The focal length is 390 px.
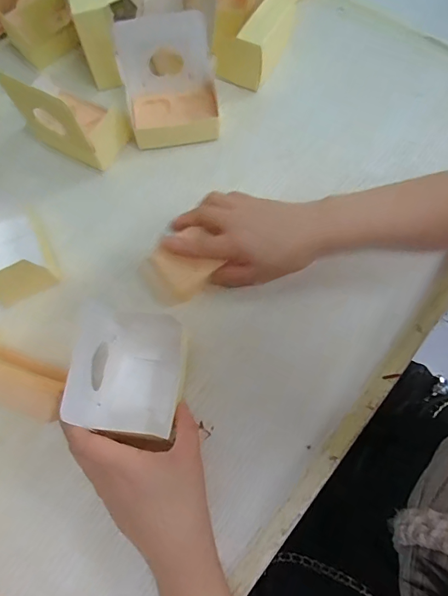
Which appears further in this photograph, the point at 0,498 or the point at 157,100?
the point at 157,100

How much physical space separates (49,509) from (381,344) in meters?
0.33

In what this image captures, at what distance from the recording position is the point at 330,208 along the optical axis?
0.35 m

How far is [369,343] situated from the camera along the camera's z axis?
1.253 feet

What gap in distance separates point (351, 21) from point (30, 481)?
64.4cm

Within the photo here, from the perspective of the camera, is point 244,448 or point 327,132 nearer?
point 244,448

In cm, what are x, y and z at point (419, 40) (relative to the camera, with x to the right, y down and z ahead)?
(25.1, -33.2, 49.9)

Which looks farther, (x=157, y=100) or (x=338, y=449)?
(x=157, y=100)

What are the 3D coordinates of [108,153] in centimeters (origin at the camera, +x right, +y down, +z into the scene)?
(-13.4, -16.7, 44.4)

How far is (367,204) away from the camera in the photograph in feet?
1.13

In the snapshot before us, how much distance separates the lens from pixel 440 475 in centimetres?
33.7

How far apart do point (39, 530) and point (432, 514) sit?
1.060 ft

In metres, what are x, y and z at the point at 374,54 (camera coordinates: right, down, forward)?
(0.188, -0.305, 0.486)

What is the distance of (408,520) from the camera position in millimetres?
330

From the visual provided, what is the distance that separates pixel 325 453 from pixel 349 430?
0.03 meters

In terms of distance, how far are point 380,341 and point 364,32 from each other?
0.40 m

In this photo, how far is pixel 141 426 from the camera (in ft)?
1.13

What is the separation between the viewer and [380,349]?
378 mm

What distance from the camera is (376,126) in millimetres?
461

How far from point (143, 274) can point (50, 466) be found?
19.2 centimetres

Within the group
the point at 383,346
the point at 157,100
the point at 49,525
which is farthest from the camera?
the point at 157,100

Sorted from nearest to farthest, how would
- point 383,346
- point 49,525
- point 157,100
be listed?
point 49,525, point 383,346, point 157,100

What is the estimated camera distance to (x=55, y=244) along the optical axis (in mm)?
417
